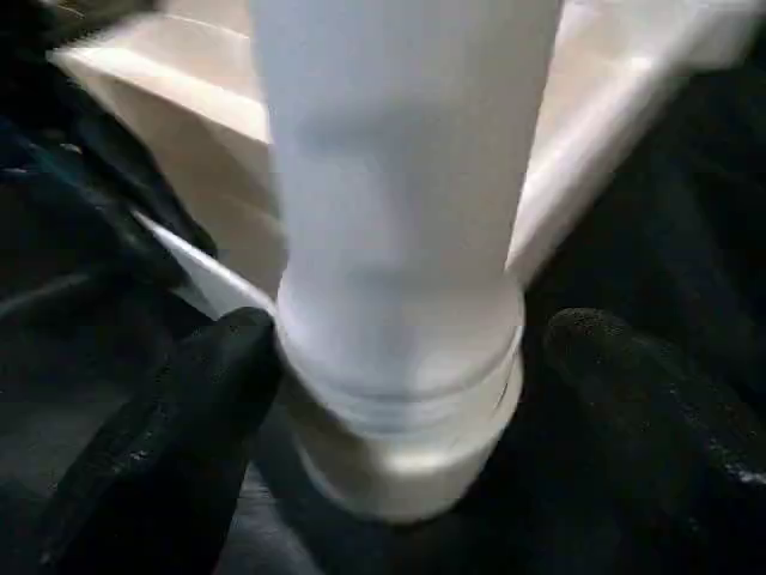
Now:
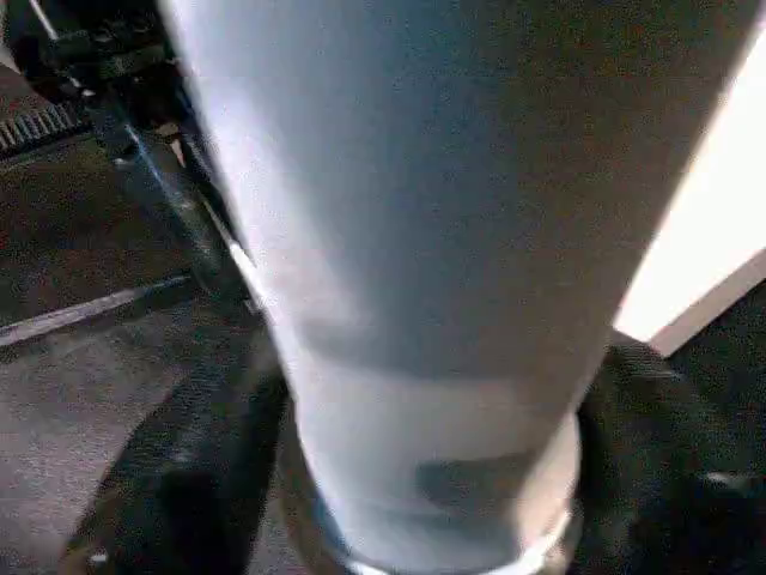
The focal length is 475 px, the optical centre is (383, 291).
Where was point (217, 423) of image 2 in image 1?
on the gripper
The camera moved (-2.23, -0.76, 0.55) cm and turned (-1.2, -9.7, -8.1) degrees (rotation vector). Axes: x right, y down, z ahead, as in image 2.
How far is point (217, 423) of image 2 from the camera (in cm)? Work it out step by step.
Match in image 1: it moves with the camera, so can't triangulate
Estimated depth ≈ 7.1 cm
